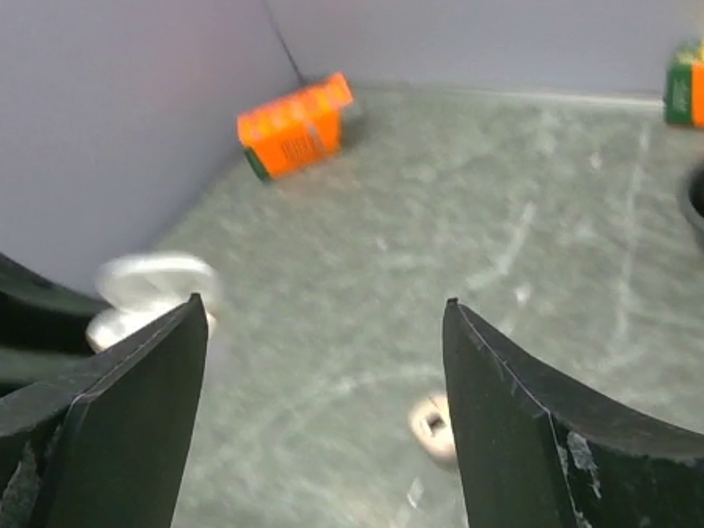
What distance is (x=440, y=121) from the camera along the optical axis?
81.4 centimetres

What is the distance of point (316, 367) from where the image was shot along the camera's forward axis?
608 mm

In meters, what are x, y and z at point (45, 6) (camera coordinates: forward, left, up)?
(0.692, 0.358, 0.300)

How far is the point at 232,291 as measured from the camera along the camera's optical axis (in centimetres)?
72.4

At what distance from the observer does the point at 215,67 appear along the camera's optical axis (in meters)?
0.901

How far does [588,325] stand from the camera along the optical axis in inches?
21.26

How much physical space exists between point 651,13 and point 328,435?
0.561 meters

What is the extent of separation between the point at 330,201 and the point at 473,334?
668 mm

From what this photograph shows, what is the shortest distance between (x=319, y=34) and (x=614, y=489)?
97.4cm

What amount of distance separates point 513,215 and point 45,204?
56.1 cm

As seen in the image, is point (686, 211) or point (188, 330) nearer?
point (188, 330)

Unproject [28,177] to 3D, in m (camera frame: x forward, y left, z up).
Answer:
(0.722, 0.389, 0.104)

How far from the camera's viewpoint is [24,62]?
2.255ft

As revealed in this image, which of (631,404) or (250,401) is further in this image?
(250,401)

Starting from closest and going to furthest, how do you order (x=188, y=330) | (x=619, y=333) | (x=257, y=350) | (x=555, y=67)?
(x=188, y=330) < (x=619, y=333) < (x=257, y=350) < (x=555, y=67)

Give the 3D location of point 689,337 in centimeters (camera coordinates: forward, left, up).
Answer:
(50.2, -27.5, -6.0)

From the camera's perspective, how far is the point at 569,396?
0.089 m

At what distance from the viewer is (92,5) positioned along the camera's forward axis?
2.411ft

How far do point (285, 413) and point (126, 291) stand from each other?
0.357 m

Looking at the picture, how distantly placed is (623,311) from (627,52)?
13.56 inches

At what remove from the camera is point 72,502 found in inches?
3.11

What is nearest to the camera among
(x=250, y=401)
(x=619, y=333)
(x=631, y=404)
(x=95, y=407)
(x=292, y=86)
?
(x=95, y=407)

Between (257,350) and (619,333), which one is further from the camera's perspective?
(257,350)
